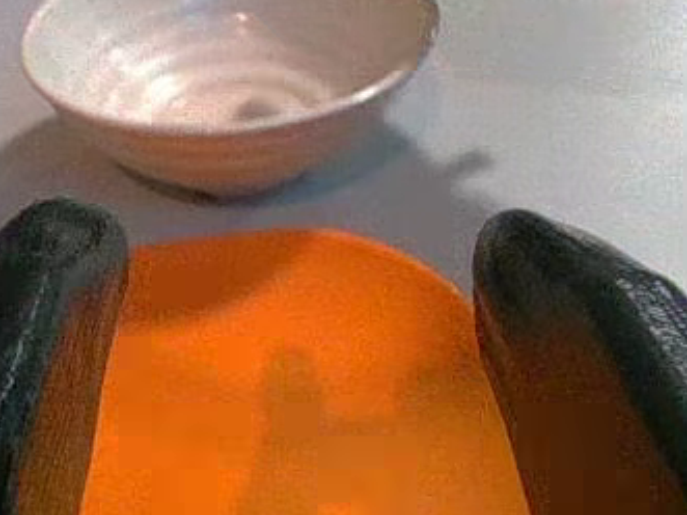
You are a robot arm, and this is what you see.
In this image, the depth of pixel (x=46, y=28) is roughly 30.5 centimetres.
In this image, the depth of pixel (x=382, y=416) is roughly 22.7 centimetres.
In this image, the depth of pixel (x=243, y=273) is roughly 25.6 centimetres.
